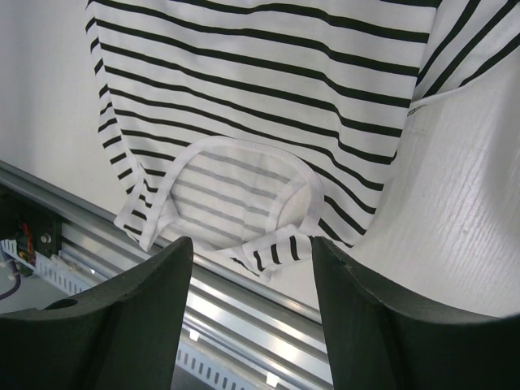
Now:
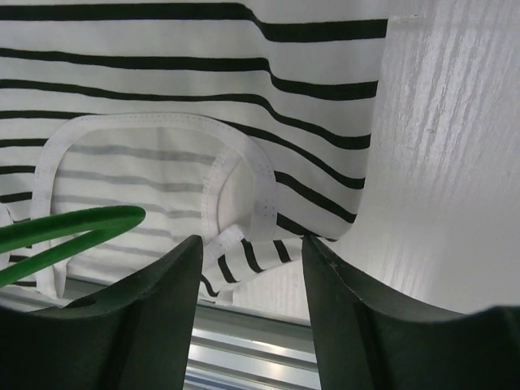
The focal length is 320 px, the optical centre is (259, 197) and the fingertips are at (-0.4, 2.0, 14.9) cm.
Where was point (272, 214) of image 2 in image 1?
[317, 219]
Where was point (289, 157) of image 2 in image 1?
[335, 189]
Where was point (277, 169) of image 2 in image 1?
[326, 194]
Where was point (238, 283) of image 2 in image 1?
[279, 266]
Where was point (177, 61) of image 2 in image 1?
[290, 121]
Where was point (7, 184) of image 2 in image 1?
[154, 163]
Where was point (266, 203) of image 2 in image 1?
[315, 212]
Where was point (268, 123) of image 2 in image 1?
[329, 166]
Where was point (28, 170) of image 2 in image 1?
[170, 158]
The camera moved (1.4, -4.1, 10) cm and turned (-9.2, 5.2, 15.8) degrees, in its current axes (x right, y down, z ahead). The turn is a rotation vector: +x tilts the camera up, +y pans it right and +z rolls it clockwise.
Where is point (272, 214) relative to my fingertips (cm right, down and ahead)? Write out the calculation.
Match in image 1: (317, 219)
Lens distortion: small
Without the rotation = (317, 219) rotated by (9.2, -5.2, -15.8) degrees = (285, 156)
Parallax in y = 156 − 214 = -58 px
Pixels from centre = 156 − 197 = -41 px
Depth = (focal length × move down − pixels from centre × move ahead) ÷ parallax = (320 × (-4.1) − (-41) × 10) ÷ (-58) = (-1312 − (-410)) ÷ (-58) = -902 ÷ (-58) = 15.6 cm
Right of the camera = (x − centre x) × depth ÷ focal length = (272 − 259) × 15.6 ÷ 320 = 0.6 cm
Down from the camera = (y − centre y) × depth ÷ focal length = (214 − 197) × 15.6 ÷ 320 = 0.8 cm
From the fingertips = (right, down, depth) − fingertips = (0.6, 0.8, 15.6) − (-0.4, 2.0, 14.9) = (1.0, -1.2, 0.7) cm
Would closing now pinch that exact spot? maybe
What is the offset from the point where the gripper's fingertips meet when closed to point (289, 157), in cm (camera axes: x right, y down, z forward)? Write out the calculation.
Match in image 1: (335, 189)
Lens distortion: small
Without the rotation = (335, 189) rotated by (9.2, -5.2, -15.8) degrees = (294, 121)
Parallax in y = 121 − 157 = -36 px
Pixels from centre = 121 − 197 = -76 px
Depth = (focal length × move down − pixels from centre × move ahead) ÷ parallax = (320 × (-4.1) − (-76) × 10) ÷ (-36) = (-1312 − (-760)) ÷ (-36) = -552 ÷ (-36) = 15.3 cm
Right of the camera = (x − centre x) × depth ÷ focal length = (289 − 259) × 15.3 ÷ 320 = 1.4 cm
Down from the camera = (y − centre y) × depth ÷ focal length = (157 − 197) × 15.3 ÷ 320 = -1.9 cm
From the fingertips = (right, down, depth) − fingertips = (1.4, -1.9, 15.3) − (-0.4, 2.0, 14.9) = (1.8, -3.9, 0.4) cm
Would closing now pinch that exact spot? no
